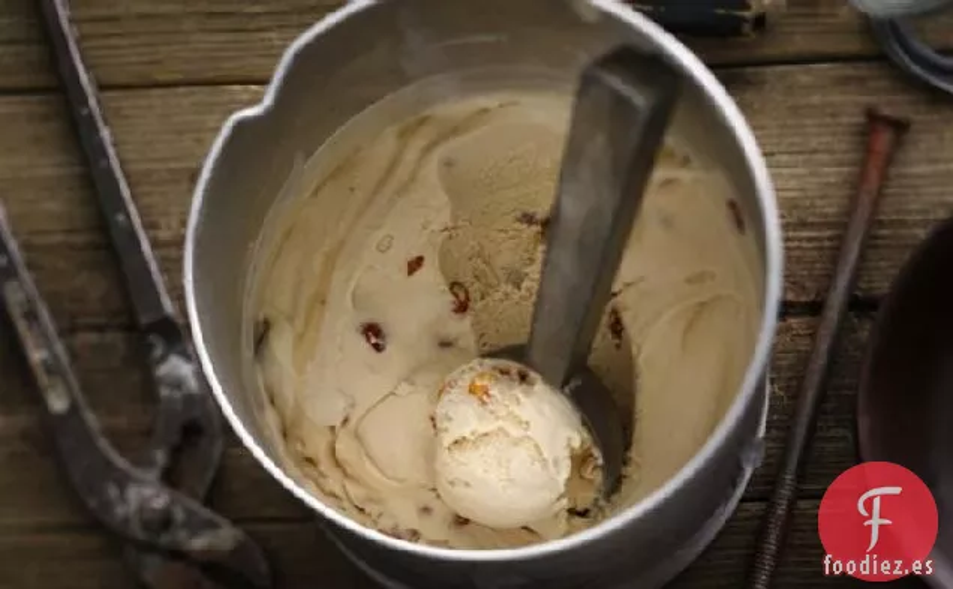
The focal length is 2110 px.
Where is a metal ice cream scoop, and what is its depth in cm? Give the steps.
Position in the image: (597, 231)
Endpoints: (603, 492), (624, 48)
Size in the image = sqrt((624 - 603)^2 + (492 - 48)^2) = 444 px
True size: about 14.1 cm
Depth = focal length * true size / size in the image = 2110 * 14.1 / 444 = 67.0 cm
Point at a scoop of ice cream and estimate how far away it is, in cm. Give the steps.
Position in the image: (510, 447)
Endpoints: (454, 370), (561, 514)
Size in the image = sqrt((561 - 454)^2 + (514 - 370)^2) = 179 px
True size: about 6.4 cm
Depth = focal length * true size / size in the image = 2110 * 6.4 / 179 = 75.4 cm
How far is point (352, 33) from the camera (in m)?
0.714
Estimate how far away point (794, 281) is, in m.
0.819
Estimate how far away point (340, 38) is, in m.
0.709
